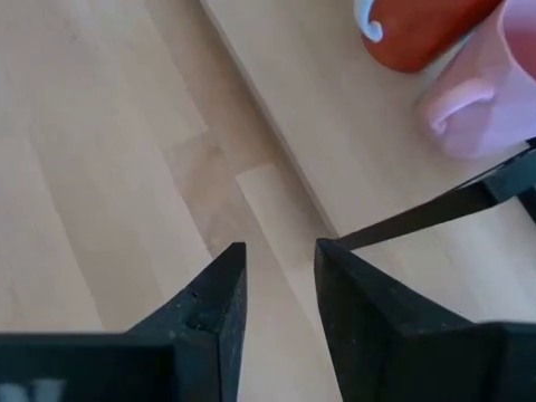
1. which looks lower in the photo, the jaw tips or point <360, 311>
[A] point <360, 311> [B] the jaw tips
A
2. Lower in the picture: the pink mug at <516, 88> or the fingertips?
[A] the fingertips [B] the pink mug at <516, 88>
A
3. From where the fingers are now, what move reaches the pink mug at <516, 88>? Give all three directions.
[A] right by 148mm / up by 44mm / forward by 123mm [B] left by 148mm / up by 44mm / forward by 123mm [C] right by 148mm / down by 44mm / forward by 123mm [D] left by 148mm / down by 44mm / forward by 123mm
A
